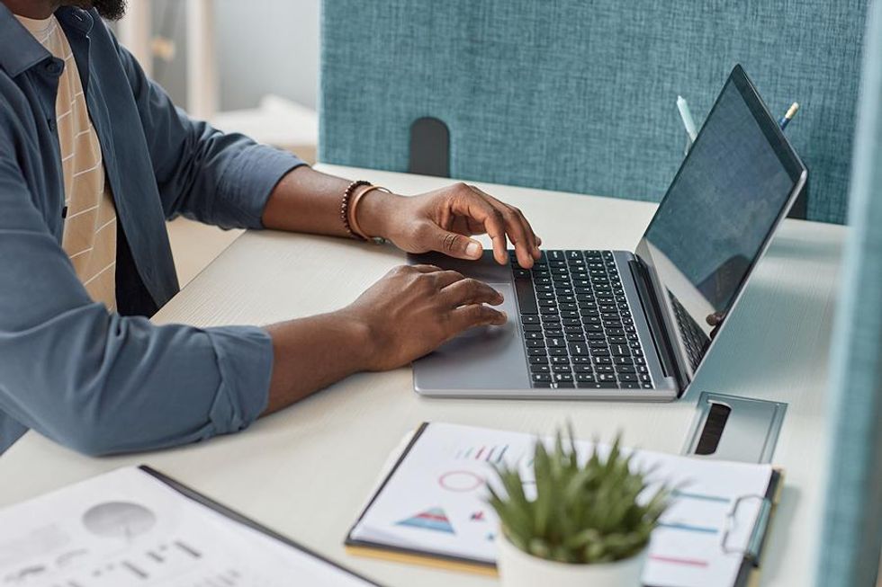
From where this photo was taken, how far away is the laptop?
1. 1.7 feet
2. 6.0 feet
3. 2.6 feet
4. 4.0 feet
2
Before I go further, how long is the laptop?
1. 1.4 feet
2. 0.3 feet
3. 0.7 feet
4. 2.7 feet
1
ok so the beaded bracelet near 346,207 and the white plant pot, which one is further away from the camera in this shot
1. the beaded bracelet
2. the white plant pot
1
Please estimate the real-world length of the white plant pot, taking its longest visible dimension.
1. 0.2 feet
2. 0.5 feet
3. 0.3 feet
3
